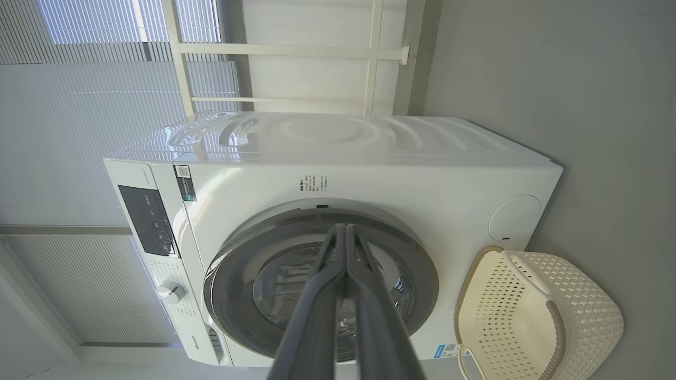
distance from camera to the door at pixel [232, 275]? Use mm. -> 448 millimetres
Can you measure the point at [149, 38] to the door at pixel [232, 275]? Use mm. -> 1159 millimetres
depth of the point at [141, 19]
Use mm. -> 1015 millimetres
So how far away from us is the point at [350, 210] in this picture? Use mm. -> 398 millimetres
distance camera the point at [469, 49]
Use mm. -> 733 millimetres
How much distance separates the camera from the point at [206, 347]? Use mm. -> 612 millimetres
